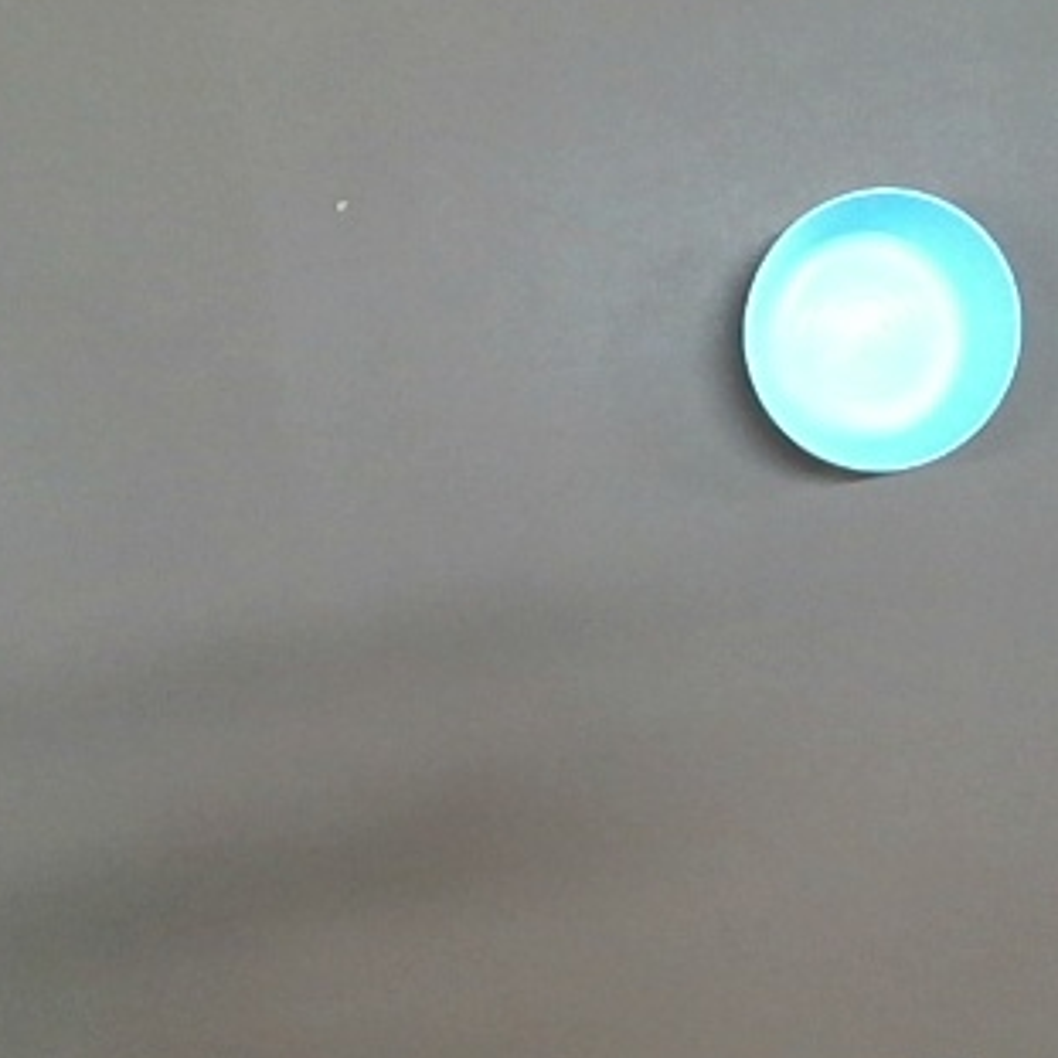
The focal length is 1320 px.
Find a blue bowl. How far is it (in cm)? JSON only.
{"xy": [882, 321], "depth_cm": 59.7}
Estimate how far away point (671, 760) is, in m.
0.631
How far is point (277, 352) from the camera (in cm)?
60.2
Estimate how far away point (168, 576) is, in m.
0.617
